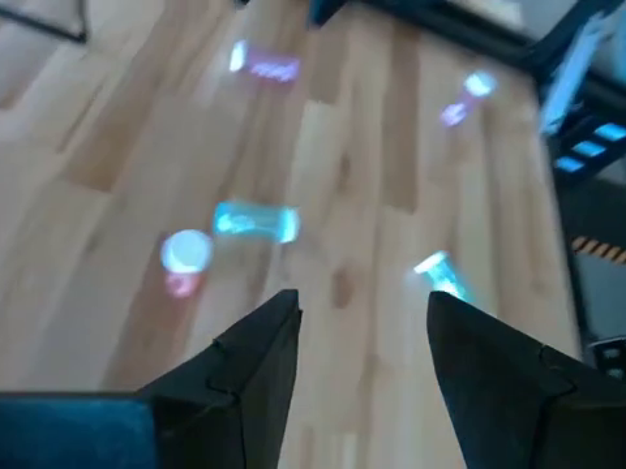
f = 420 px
Before I do anything, I need to know how wide the white cap at pixel (x=187, y=248) is.
0.029 m.
